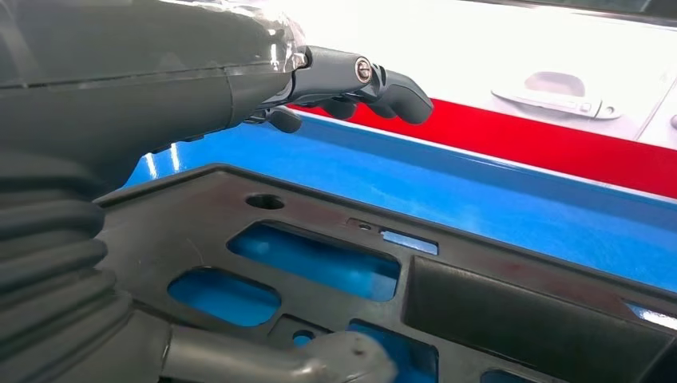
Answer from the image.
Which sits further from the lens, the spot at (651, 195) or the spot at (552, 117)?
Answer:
The spot at (552, 117).
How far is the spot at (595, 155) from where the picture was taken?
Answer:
~27.4 centimetres.
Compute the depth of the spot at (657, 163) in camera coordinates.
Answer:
~26.2 centimetres.
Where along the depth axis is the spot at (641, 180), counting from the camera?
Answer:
~27.0 centimetres.
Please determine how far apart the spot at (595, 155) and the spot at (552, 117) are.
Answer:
~32.0 centimetres.
